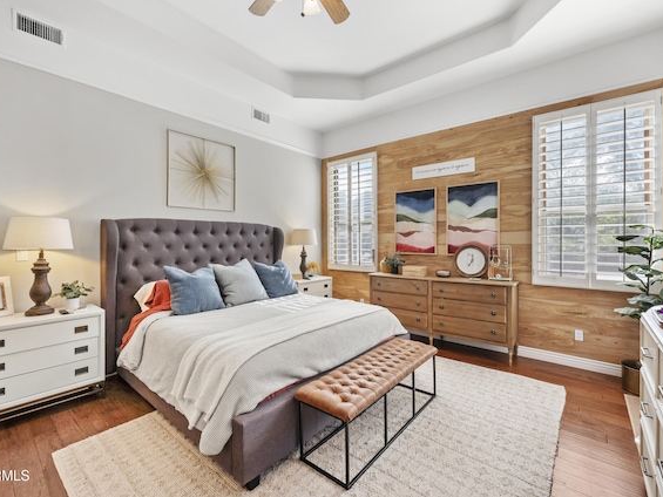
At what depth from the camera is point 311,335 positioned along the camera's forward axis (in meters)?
2.17

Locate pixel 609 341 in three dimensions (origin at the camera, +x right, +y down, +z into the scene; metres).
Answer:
(2.59, 0.87, 3.12)

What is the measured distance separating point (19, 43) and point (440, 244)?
4429 mm

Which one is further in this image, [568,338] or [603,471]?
[568,338]

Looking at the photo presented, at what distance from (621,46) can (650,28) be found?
20 cm

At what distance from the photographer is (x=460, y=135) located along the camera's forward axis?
3.97 metres

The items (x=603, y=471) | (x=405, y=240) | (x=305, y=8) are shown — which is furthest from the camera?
(x=405, y=240)

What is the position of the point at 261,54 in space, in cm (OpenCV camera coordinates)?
(-77, -211, 350)

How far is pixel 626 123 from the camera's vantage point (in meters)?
2.98

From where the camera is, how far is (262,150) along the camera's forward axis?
14.4 ft

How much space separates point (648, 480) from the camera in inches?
61.8

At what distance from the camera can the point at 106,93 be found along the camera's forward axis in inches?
115

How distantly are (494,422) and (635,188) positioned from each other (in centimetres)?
242

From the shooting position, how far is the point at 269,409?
1694mm

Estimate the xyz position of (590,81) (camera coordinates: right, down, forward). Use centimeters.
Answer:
(245, -158, 316)

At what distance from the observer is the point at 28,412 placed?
220 cm

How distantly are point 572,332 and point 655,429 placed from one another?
2129 mm

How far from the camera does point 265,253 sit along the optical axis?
4313 millimetres

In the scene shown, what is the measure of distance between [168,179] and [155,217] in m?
0.42

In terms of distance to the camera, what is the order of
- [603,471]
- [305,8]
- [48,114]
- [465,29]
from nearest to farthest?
[603,471] < [305,8] < [48,114] < [465,29]

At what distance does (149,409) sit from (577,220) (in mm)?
4104

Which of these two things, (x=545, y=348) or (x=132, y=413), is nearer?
(x=132, y=413)
